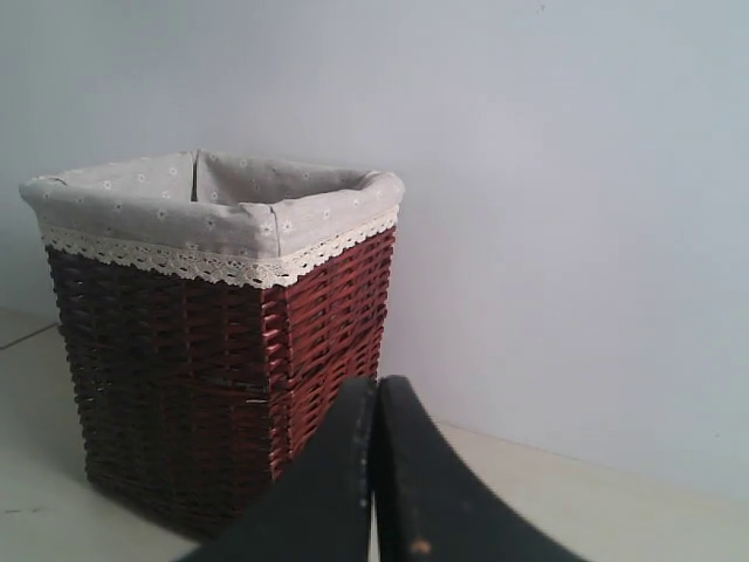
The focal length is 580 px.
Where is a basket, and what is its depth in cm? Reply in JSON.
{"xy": [214, 344], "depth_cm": 49.4}
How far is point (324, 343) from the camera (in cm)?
54.2
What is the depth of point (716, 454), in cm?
65.7
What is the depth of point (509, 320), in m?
0.70
